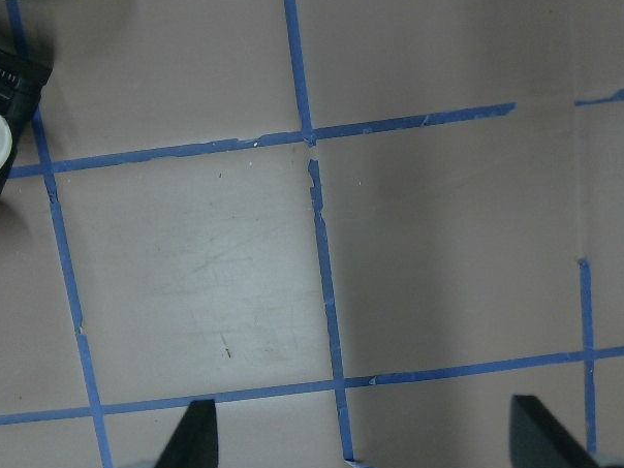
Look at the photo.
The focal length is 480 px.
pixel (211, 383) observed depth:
47.3cm.
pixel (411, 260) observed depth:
44.5cm.
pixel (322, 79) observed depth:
42.1cm.
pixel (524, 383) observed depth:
46.3cm.
